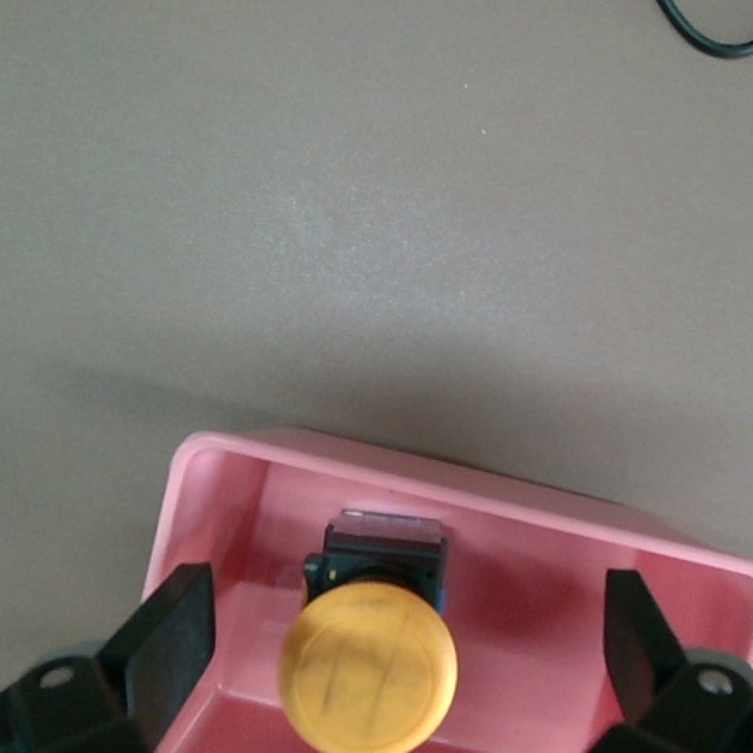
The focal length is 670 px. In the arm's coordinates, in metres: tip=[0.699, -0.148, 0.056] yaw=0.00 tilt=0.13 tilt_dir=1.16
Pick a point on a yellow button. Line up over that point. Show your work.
Yellow button: pixel (369, 667)
Where the gripper would land: (415, 584)
Error right in the image ≈ -0.010 m
Error up in the image ≈ -0.008 m
Image right, in the arm's axes = (cos(yaw), sin(yaw)) = (cos(0.00), sin(0.00)) = (1.000, 0.000)
Image up, in the arm's axes = (-sin(yaw), cos(yaw)) = (0.000, 1.000)
Move = error right · image right + error up · image up = -0.010 · (1.000, 0.000) + (-0.008) · (0.000, 1.000) = (-0.010, -0.008) m
New position = tip + move = (0.699, -0.148) + (-0.010, -0.008) = (0.689, -0.156) m
Length of the move = √((-0.010)² + (-0.008)²) = 0.013 m
Lined up already (within 0.02 m)? 0.013 < 0.02, so yes
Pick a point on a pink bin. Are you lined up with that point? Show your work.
Pink bin: pixel (250, 502)
Where the gripper would land: (415, 584)
Error right in the image ≈ -0.052 m
Error up in the image ≈ 0.011 m
Image right, in the arm's axes = (cos(yaw), sin(yaw)) = (cos(0.00), sin(0.00)) = (1.000, 0.000)
Image up, in the arm's axes = (-sin(yaw), cos(yaw)) = (0.000, 1.000)
Move = error right · image right + error up · image up = -0.052 · (1.000, 0.000) + 0.011 · (0.000, 1.000) = (-0.052, 0.011) m
New position = tip + move = (0.699, -0.148) + (-0.052, 0.011) = (0.647, -0.137) m
Length of the move = √((-0.052)² + 0.011²) = 0.053 m
Lined up (within 0.02 m)? 0.053 ≥ 0.02, so no
